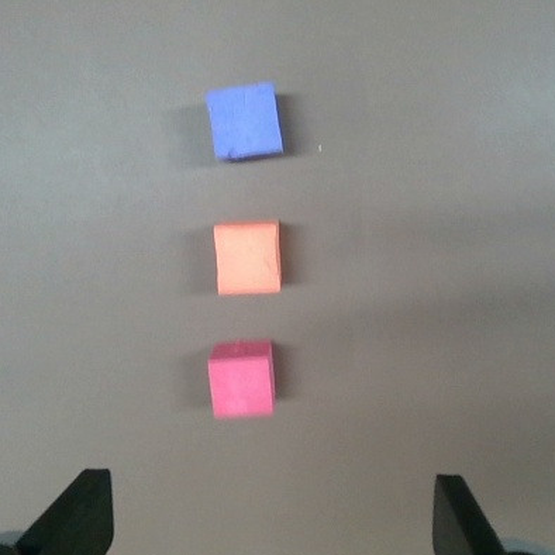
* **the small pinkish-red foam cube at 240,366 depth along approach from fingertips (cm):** 37
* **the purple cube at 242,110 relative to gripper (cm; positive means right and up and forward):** (-5, 20, 34)
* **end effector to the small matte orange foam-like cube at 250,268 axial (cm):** 36
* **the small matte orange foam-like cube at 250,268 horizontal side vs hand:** left
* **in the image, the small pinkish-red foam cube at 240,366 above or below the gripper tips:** above
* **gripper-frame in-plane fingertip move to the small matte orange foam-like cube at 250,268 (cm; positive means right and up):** (-5, 6)
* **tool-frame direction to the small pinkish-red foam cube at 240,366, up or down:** down
